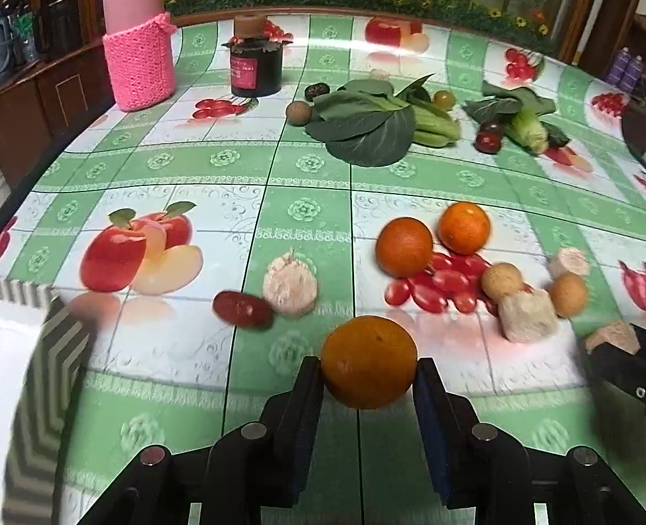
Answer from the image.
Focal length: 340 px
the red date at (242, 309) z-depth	15.1 centimeters.
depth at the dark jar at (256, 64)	30.5 centimeters.
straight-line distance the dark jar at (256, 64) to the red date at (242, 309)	27.4 centimeters.
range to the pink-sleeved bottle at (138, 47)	26.7 centimeters.
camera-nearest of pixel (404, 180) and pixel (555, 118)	Pixel (404, 180).
